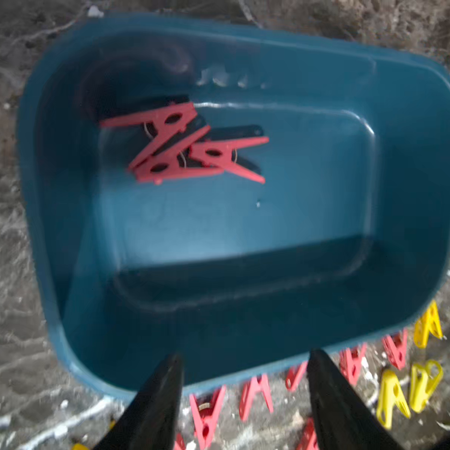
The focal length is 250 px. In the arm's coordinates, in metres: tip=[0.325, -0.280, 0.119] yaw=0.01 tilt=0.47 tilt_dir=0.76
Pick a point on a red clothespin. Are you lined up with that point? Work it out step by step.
Red clothespin: at (249, 389)
Where the gripper would land: (195, 270)
Gap right in the picture ≈ 0.041 m
Gap up in the picture ≈ -0.101 m
Picture right, in the arm's axes = (cos(yaw), sin(yaw)) = (cos(0.01), sin(0.01)) = (1.000, 0.010)
Picture up, in the arm's axes = (-sin(yaw), cos(yaw)) = (-0.010, 1.000)
Move = gap right × picture right + gap up × picture up = 0.041 × (1.000, 0.010) + (-0.101) × (-0.010, 1.000) = (0.042, -0.101) m
Target = tip + move = (0.325, -0.280) + (0.042, -0.101) = (0.367, -0.381) m
Length of the move = √(0.042² + (-0.101)²) = 0.109 m
Lined up (within 0.02 m)? 0.109 ≥ 0.02, so no
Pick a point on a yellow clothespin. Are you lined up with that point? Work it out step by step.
Yellow clothespin: at (424, 383)
Where the gripper would land: (195, 270)
Gap right in the picture ≈ 0.247 m
Gap up in the picture ≈ -0.148 m
Picture right, in the arm's axes = (cos(yaw), sin(yaw)) = (cos(0.01), sin(0.01)) = (1.000, 0.010)
Picture up, in the arm's axes = (-sin(yaw), cos(yaw)) = (-0.010, 1.000)
Move = gap right × picture right + gap up × picture up = 0.247 × (1.000, 0.010) + (-0.148) × (-0.010, 1.000) = (0.248, -0.146) m
Target = tip + move = (0.325, -0.280) + (0.248, -0.146) = (0.573, -0.426) m
Length of the move = √(0.248² + (-0.146)²) = 0.288 m
Lined up (within 0.02 m)? 0.288 ≥ 0.02, so no
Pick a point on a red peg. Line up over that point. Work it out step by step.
Red peg: at (394, 342)
Where the gripper would land: (195, 270)
Gap right in the picture ≈ 0.210 m
Gap up in the picture ≈ -0.102 m
Picture right, in the arm's axes = (cos(yaw), sin(yaw)) = (cos(0.01), sin(0.01)) = (1.000, 0.010)
Picture up, in the arm's axes = (-sin(yaw), cos(yaw)) = (-0.010, 1.000)
Move = gap right × picture right + gap up × picture up = 0.210 × (1.000, 0.010) + (-0.102) × (-0.010, 1.000) = (0.211, -0.100) m
Target = tip + move = (0.325, -0.280) + (0.211, -0.100) = (0.536, -0.380) m
Length of the move = √(0.211² + (-0.100)²) = 0.233 m
Lined up before moving (within 0.02 m)? 0.233 ≥ 0.02, so no
